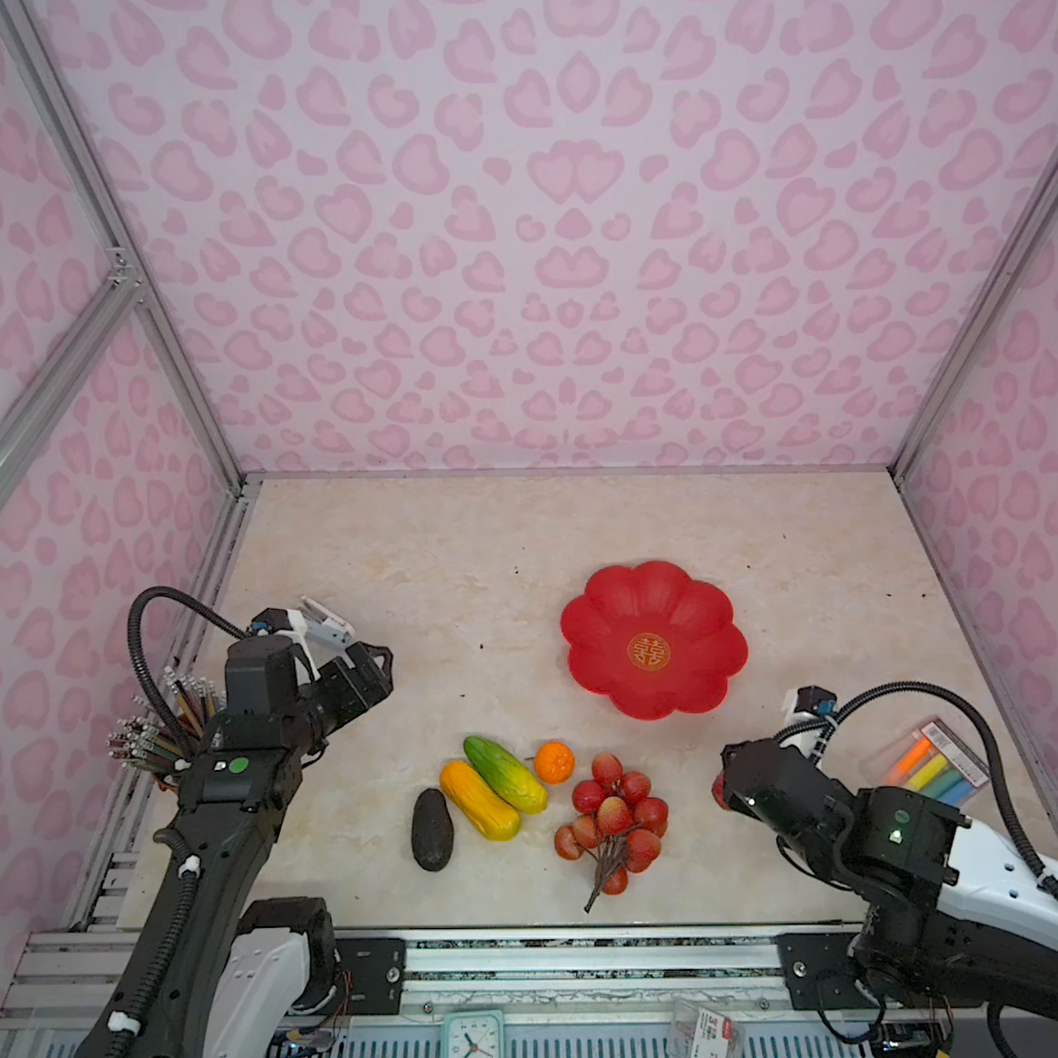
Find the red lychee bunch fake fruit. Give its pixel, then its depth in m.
(617, 823), 0.766 m
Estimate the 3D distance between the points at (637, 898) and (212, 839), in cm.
49.7
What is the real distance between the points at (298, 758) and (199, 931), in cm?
16.6
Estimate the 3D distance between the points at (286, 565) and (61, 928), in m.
0.534
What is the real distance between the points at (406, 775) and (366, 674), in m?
0.224
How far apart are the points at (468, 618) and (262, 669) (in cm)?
46.8
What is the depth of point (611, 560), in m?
1.107
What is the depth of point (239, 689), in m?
0.604
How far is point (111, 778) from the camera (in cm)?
93.6
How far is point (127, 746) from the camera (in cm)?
72.9
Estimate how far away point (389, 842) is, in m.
0.842
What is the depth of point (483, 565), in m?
1.109
